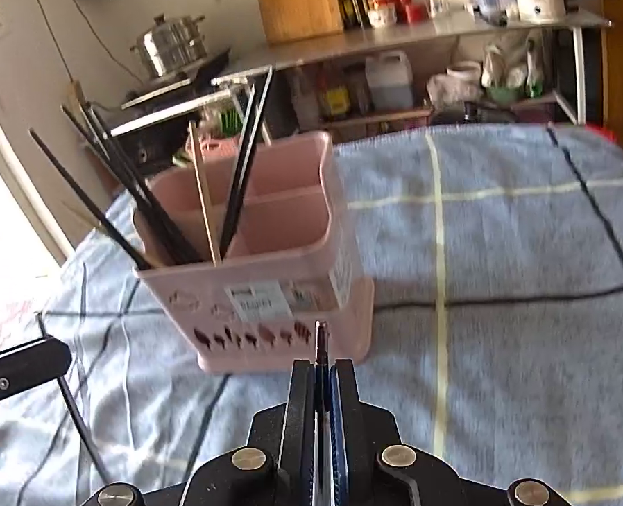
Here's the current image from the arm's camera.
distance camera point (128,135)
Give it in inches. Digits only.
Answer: 61.1
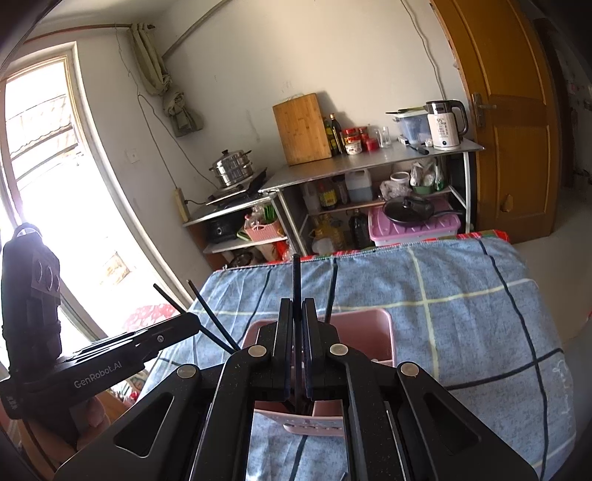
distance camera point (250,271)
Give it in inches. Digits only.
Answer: 23.2
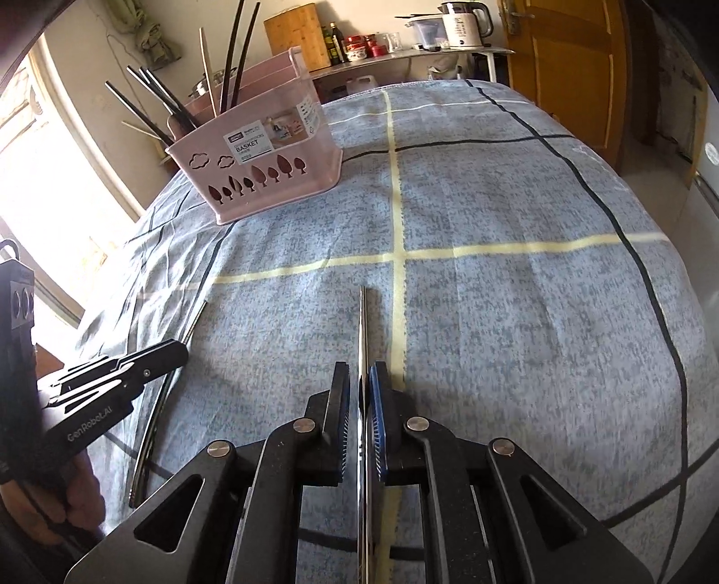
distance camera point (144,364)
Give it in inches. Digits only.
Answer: 5.3
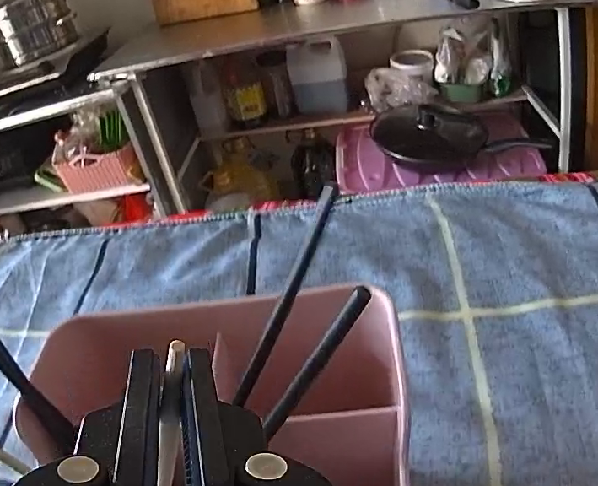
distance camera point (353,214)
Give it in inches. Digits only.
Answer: 18.8
